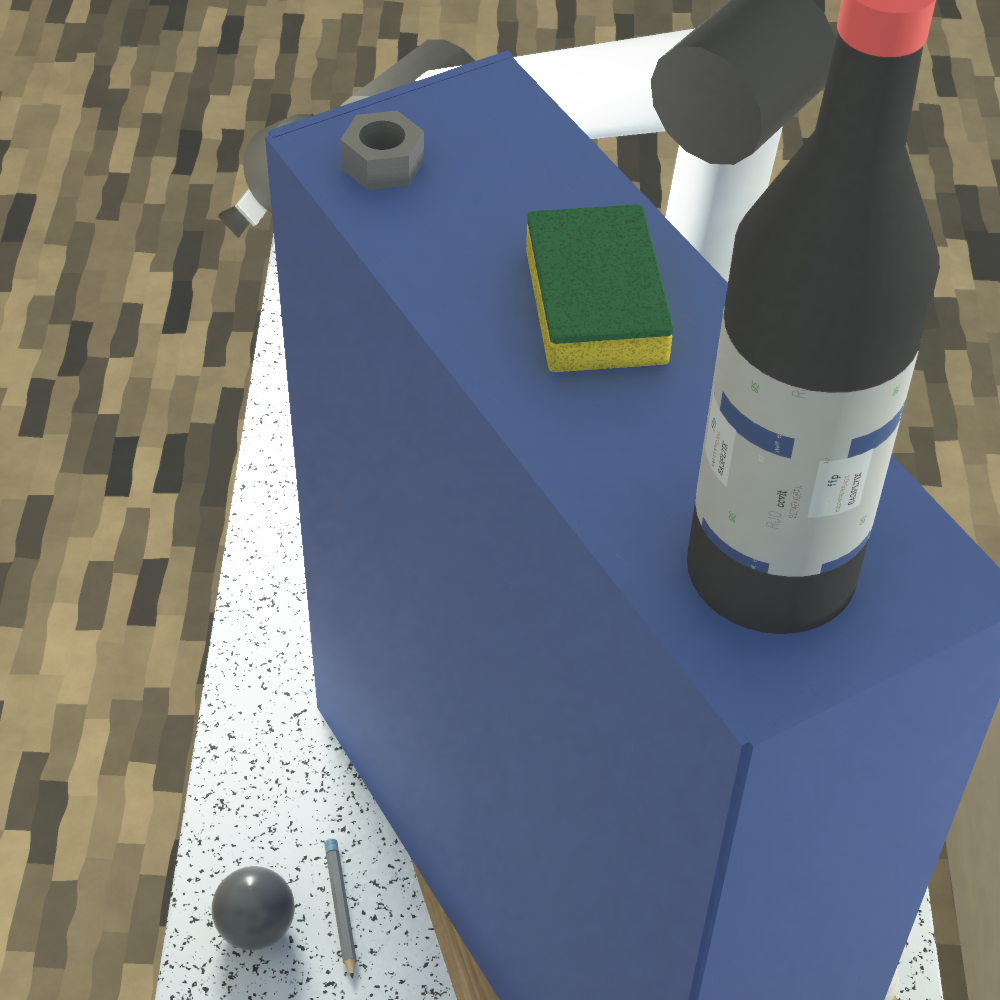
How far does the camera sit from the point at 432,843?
1.297 meters

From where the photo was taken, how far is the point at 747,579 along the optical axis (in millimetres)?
802

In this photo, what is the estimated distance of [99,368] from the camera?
2964mm

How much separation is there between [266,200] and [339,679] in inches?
19.51

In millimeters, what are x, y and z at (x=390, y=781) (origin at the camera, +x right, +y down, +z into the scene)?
(-77, 197, 1335)

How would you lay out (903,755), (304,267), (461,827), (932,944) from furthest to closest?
(932,944), (461,827), (304,267), (903,755)

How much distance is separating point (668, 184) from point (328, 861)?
2.122 meters

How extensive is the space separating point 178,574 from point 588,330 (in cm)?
187.3

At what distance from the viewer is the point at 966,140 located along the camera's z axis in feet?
11.071

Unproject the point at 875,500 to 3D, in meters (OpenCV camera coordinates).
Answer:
(0.154, 0.000, 0.782)

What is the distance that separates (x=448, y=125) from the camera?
1.046 meters

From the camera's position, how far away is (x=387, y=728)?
1286 millimetres

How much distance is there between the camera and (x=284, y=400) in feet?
5.445

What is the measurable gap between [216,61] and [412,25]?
373 millimetres

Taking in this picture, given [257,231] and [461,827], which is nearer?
[461,827]

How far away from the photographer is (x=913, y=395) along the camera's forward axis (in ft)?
9.719

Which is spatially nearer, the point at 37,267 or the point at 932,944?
the point at 932,944
